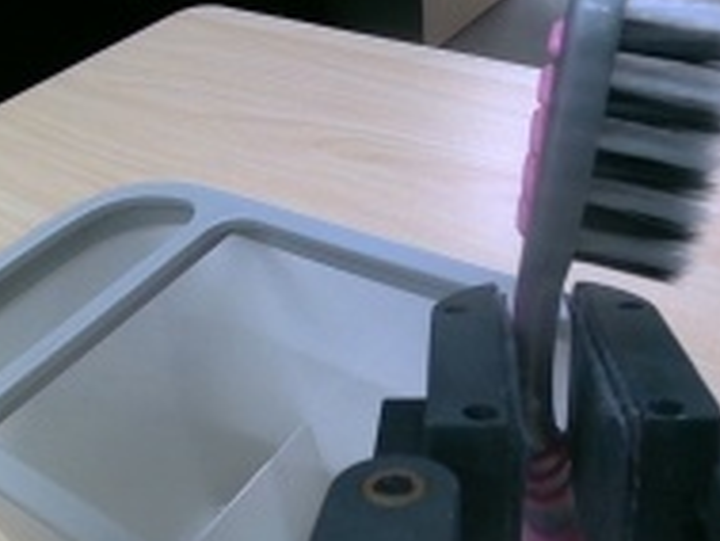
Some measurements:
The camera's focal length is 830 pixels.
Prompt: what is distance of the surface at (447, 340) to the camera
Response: I'd estimate 0.093m.

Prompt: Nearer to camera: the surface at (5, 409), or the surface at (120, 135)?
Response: The surface at (5, 409), I think.

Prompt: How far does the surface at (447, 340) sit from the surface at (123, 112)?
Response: Just about 0.457m.

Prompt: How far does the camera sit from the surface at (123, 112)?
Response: 0.514m, roughly.

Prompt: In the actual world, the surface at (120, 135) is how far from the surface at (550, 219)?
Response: Roughly 0.436m in a straight line.

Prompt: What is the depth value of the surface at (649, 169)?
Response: I'd say 0.087m.

